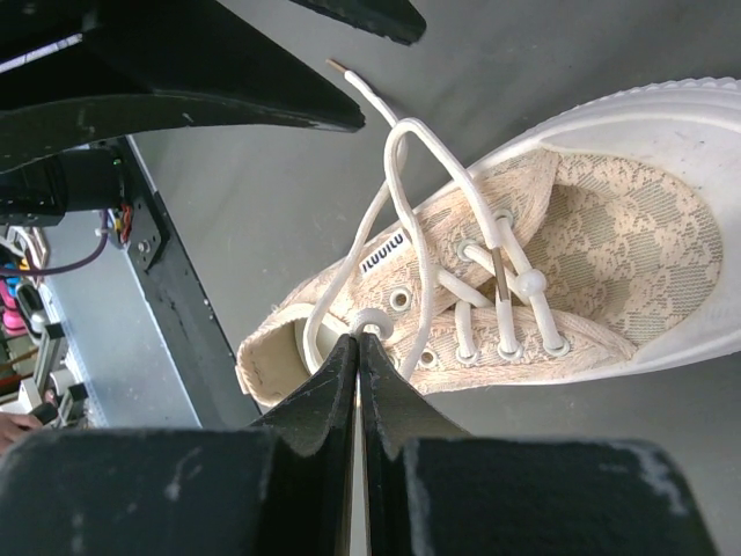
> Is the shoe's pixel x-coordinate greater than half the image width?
Yes
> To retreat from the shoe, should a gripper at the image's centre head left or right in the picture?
Left
